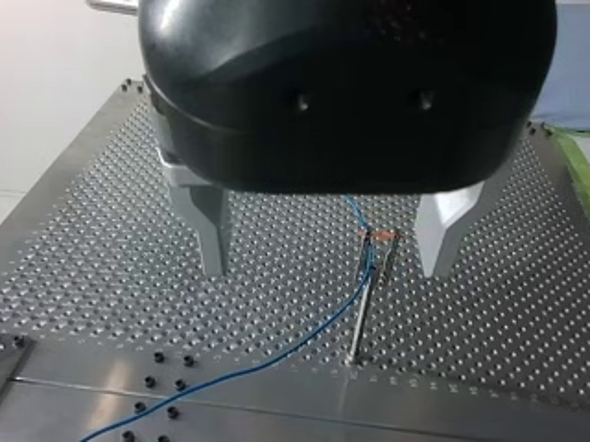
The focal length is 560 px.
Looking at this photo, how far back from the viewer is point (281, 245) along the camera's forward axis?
2.368 feet

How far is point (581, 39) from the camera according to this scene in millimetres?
1298

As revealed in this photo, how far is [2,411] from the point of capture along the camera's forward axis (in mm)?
495

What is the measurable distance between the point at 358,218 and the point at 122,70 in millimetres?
1085

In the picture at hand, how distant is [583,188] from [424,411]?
21.69 inches

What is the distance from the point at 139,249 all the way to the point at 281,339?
22.5 cm

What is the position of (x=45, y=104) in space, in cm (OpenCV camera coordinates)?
(-74.9, -35.1, 168.5)

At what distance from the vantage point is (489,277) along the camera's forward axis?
705 millimetres

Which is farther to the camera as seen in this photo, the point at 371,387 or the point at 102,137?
the point at 102,137

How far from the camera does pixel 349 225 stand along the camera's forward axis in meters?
0.772

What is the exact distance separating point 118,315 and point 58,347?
2.70 inches

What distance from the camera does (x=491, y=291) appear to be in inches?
26.90

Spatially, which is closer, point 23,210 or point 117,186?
point 23,210

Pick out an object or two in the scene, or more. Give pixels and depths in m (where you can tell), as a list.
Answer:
- clip (367, 244): 0.485 m
- clipped post (358, 319)

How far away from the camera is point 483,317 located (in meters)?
0.646

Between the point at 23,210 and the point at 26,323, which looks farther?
the point at 23,210

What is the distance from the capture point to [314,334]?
593 millimetres

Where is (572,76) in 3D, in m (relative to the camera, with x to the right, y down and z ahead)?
(0.581, -0.303, 1.201)
